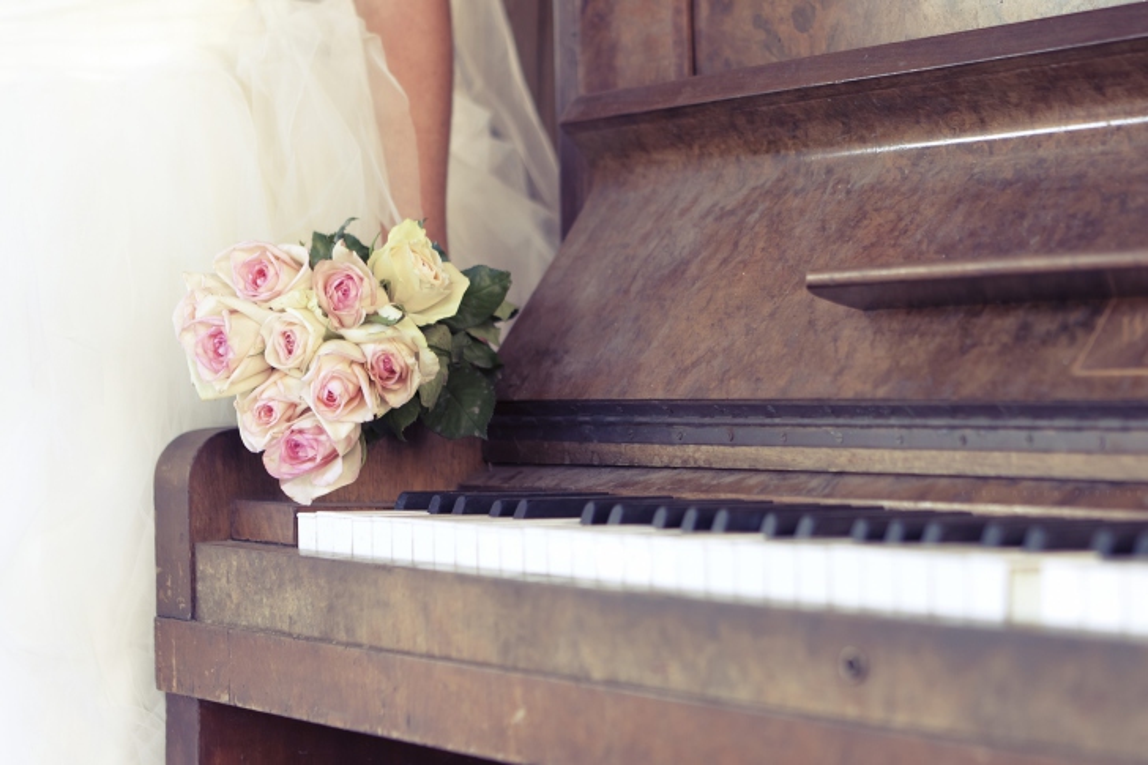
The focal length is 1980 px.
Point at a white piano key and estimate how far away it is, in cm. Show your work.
Position in the image: (950, 585)
Opposite edges: (948, 551), (950, 619)
Apparent size = √((950 − 948)² + (619 − 551)²) = 68 px
Actual size ≈ 3.1 cm
Depth = focal length × actual size ÷ apparent size = 1980 × 3.1 ÷ 68 = 90.3 cm
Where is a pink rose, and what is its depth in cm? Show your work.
Position in the image: (224, 347)
Opposite edges: (215, 295), (232, 395)
Apparent size = √((232 − 215)² + (395 − 295)²) = 101 px
Actual size ≈ 6.3 cm
Depth = focal length × actual size ÷ apparent size = 1980 × 6.3 ÷ 101 = 123.5 cm
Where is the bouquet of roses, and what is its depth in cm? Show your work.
Position in the image: (342, 347)
Opposite edges: (188, 357), (497, 338)
Apparent size = √((497 − 188)² + (357 − 338)²) = 310 px
Actual size ≈ 19.6 cm
Depth = focal length × actual size ÷ apparent size = 1980 × 19.6 ÷ 310 = 125.2 cm
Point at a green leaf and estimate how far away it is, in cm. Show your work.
Position in the image: (462, 404)
Opposite edges: (445, 436), (480, 373)
Apparent size = √((480 − 445)² + (436 − 373)²) = 72 px
Actual size ≈ 4.8 cm
Depth = focal length × actual size ÷ apparent size = 1980 × 4.8 ÷ 72 = 132.0 cm
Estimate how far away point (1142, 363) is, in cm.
105.5
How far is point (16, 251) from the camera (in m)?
1.238
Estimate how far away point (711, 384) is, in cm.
123.0
